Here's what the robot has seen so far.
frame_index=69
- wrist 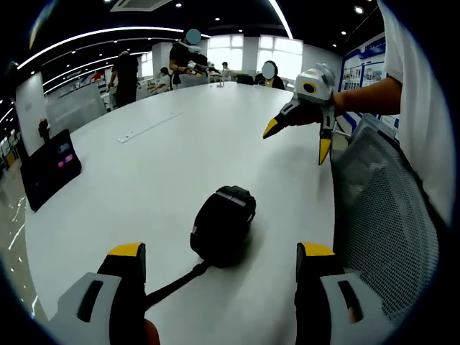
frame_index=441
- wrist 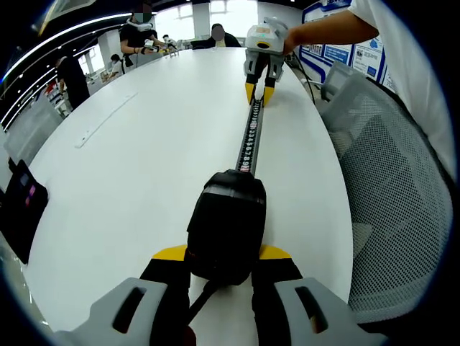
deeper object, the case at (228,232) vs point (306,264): point (306,264)
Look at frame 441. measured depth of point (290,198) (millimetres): 182
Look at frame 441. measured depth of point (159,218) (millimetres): 167
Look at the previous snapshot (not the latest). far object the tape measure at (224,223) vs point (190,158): point (190,158)
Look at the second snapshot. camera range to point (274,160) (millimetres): 221
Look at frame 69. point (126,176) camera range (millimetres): 286
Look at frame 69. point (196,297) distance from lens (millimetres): 133
